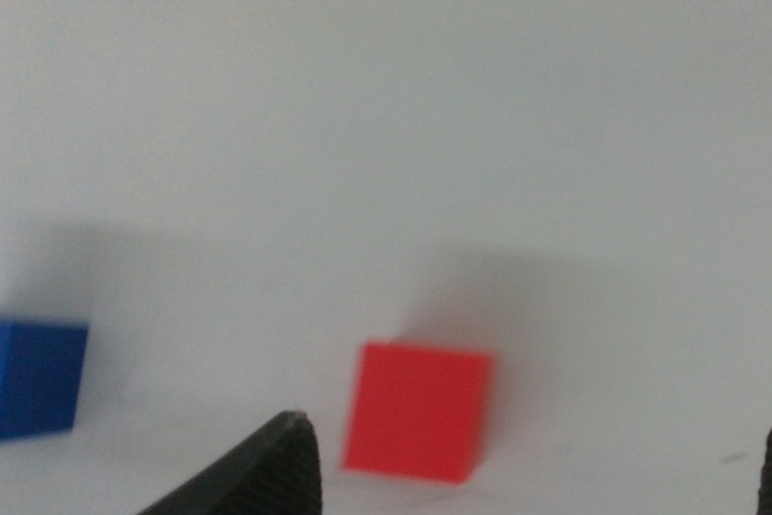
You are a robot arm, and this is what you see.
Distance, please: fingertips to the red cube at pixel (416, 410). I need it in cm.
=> About 14.6 cm.
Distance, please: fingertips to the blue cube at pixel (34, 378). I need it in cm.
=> About 28.3 cm.
